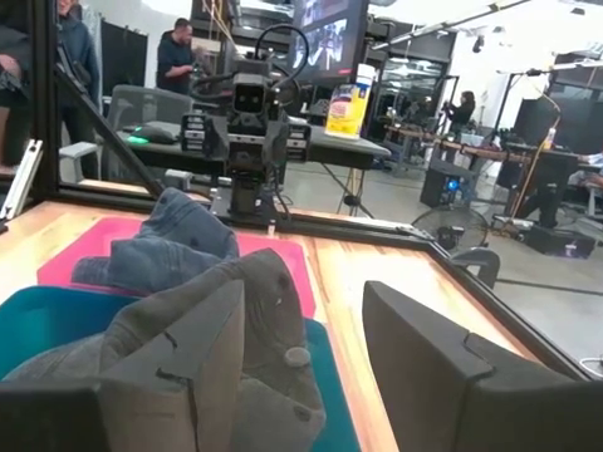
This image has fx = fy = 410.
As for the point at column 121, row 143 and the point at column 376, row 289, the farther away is the point at column 121, row 143.
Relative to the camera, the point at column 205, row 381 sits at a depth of 6.2 cm.
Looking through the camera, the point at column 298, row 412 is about 19.9 cm away.
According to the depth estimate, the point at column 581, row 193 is 410.7 cm from the camera.
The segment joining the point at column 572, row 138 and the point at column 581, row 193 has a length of 57.6 cm.
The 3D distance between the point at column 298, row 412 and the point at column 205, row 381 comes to 15.3 cm.
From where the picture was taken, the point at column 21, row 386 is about 3.3 cm away.
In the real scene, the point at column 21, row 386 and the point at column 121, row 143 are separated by 74.0 cm, point to point.
